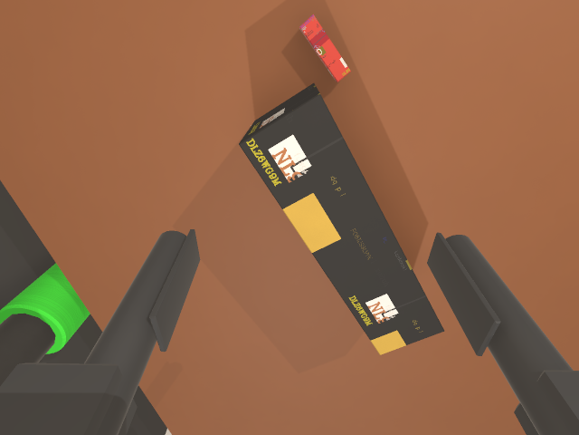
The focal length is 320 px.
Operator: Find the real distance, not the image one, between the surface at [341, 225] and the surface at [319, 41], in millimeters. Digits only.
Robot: 153
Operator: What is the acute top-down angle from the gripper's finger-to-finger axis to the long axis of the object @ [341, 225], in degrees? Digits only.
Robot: 58
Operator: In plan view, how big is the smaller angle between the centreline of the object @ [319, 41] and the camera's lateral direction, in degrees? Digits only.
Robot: 51
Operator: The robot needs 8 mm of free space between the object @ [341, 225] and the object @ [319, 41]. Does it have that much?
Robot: yes
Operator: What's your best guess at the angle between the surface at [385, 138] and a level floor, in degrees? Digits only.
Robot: 0
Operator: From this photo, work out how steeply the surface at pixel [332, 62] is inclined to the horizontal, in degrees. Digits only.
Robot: 1
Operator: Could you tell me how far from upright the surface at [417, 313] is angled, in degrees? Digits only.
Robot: 90
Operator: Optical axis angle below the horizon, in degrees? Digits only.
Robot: 63
